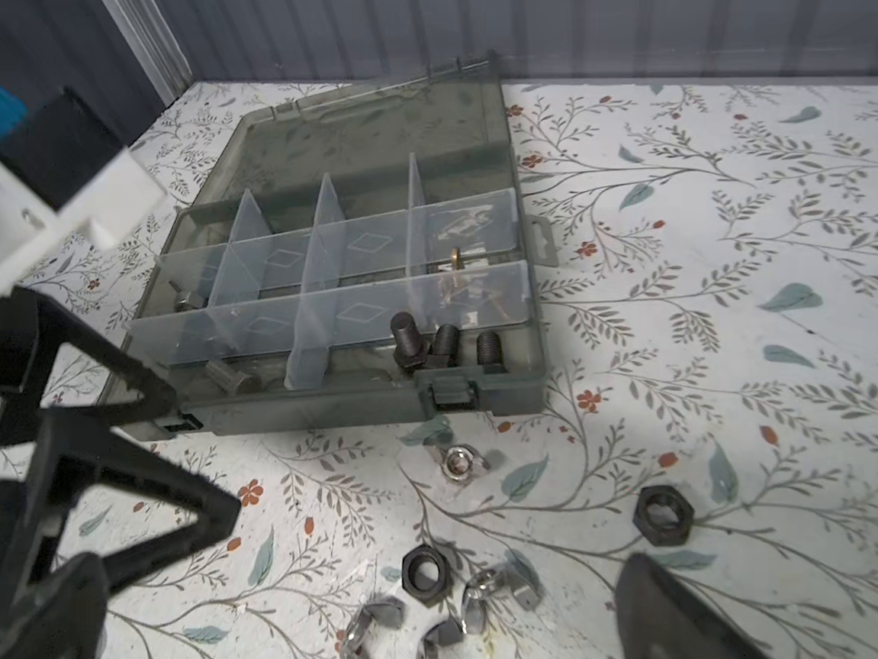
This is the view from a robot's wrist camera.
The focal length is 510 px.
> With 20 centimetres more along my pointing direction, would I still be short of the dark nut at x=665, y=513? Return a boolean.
false
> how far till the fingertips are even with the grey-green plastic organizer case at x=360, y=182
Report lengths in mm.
354 millimetres
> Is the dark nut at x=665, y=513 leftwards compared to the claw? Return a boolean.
false
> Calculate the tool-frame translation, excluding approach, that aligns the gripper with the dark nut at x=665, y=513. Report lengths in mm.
148 millimetres to the right, 119 millimetres down
